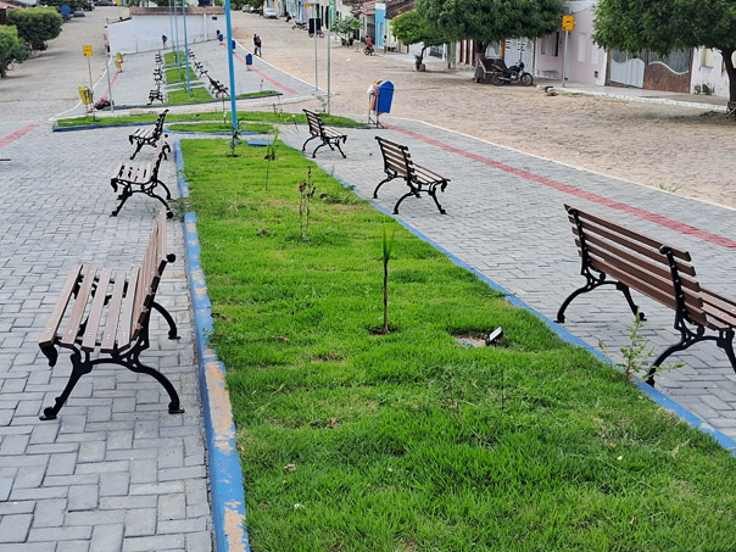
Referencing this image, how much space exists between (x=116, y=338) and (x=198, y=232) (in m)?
4.35

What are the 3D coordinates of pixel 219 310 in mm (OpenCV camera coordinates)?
(-1120, 258, 6576)

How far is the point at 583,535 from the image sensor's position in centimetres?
356

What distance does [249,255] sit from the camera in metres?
8.26

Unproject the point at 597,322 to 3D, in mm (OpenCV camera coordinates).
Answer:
(1788, 360, 6749)

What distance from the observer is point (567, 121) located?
2478cm

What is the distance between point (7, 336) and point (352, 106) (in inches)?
930

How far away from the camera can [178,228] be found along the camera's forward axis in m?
9.78

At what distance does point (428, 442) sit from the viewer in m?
4.35

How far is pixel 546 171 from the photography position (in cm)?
1511

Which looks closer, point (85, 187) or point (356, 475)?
point (356, 475)

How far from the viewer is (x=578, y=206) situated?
11.7 m

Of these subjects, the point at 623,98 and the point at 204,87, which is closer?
the point at 623,98

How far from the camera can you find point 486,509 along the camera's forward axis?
3.72 meters

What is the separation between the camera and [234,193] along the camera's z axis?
11.6 m

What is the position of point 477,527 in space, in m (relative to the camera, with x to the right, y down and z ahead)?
(0.45, 1.05, 3.61)

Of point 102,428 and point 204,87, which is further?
point 204,87

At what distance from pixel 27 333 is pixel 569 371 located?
386cm

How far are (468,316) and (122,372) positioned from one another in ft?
8.24

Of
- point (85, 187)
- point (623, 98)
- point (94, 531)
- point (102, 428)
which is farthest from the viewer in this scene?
point (623, 98)

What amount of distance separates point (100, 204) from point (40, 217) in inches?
41.2

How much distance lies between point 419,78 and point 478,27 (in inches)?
188

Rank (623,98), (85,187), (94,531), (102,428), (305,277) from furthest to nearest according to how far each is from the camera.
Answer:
(623,98) → (85,187) → (305,277) → (102,428) → (94,531)
